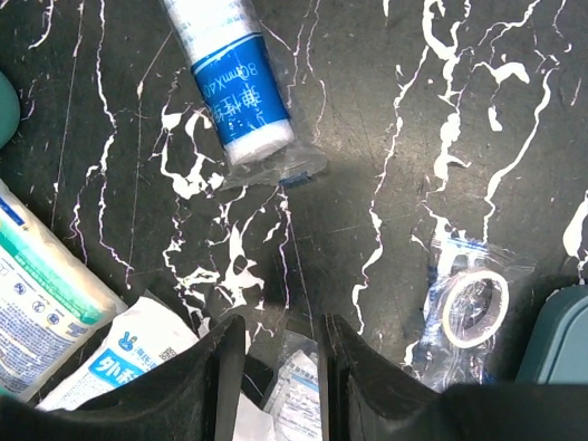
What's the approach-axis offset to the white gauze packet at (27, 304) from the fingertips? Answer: 3.5 cm.
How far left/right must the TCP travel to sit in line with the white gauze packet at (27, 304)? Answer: Left by 11.8 cm.
